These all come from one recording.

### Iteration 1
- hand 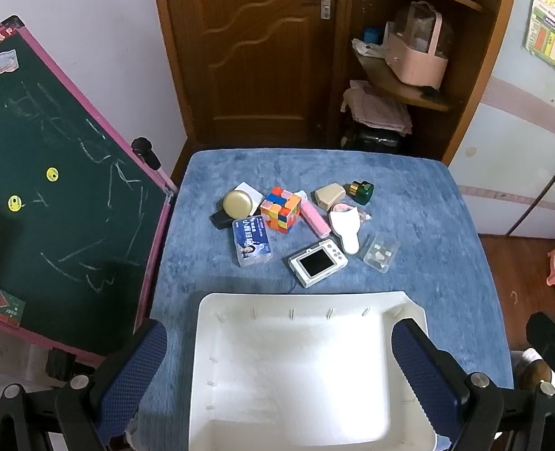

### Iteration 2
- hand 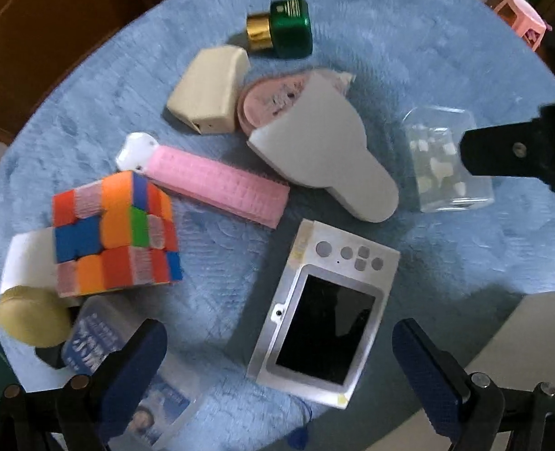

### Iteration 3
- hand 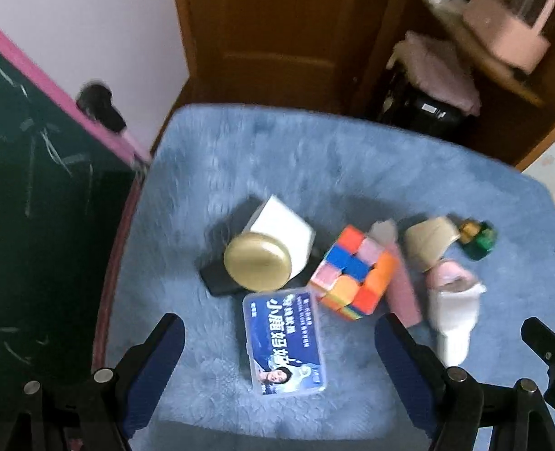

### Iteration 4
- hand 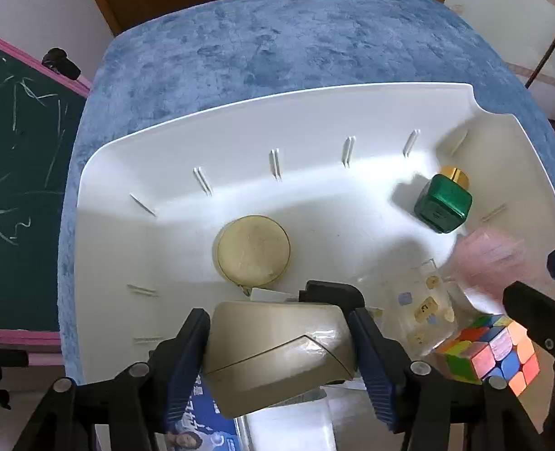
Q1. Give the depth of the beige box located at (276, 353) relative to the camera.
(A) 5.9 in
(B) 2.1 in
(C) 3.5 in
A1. (C)

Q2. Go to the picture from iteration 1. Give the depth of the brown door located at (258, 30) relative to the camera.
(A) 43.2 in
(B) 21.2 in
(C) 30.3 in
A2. (A)

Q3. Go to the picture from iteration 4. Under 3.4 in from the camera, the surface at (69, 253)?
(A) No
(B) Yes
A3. (A)

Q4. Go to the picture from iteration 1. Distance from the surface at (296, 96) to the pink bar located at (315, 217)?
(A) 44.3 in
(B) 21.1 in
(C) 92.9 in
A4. (A)

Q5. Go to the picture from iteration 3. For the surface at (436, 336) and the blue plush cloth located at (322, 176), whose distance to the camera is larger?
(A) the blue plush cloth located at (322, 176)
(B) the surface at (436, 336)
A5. (A)

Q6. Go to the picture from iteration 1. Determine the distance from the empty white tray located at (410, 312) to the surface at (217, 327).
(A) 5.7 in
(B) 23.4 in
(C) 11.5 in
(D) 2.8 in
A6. (C)

